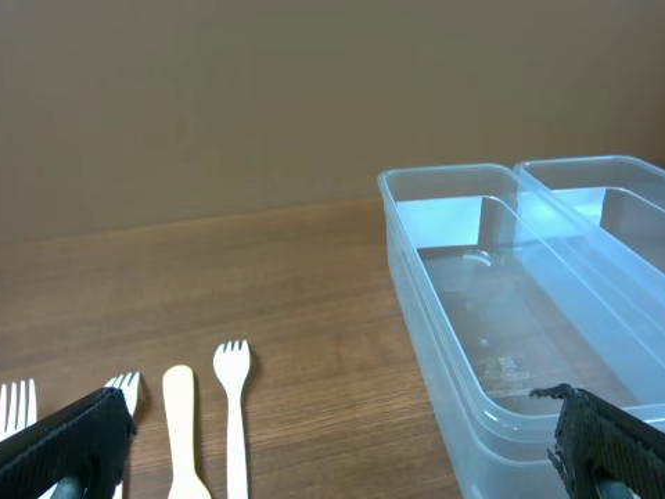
Check whether the distance from the camera to pixel (129, 35) is below 40 inches. (yes/no)
yes
Check whether the distance from the camera to pixel (36, 467) is below 5 inches. (yes/no)
yes
Check whether the distance from the camera to pixel (7, 173) is below 10 inches. (yes/no)
no
Check whether the distance from the camera to pixel (36, 100) is below 9.1 inches. (yes/no)
no
